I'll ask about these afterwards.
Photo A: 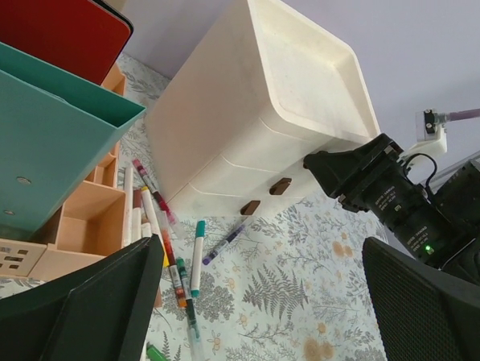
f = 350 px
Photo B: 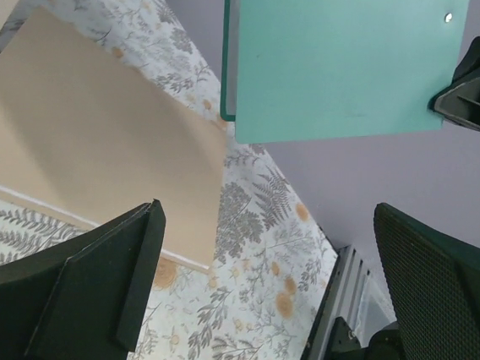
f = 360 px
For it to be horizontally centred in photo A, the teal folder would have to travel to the right.
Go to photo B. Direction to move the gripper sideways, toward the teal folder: right.
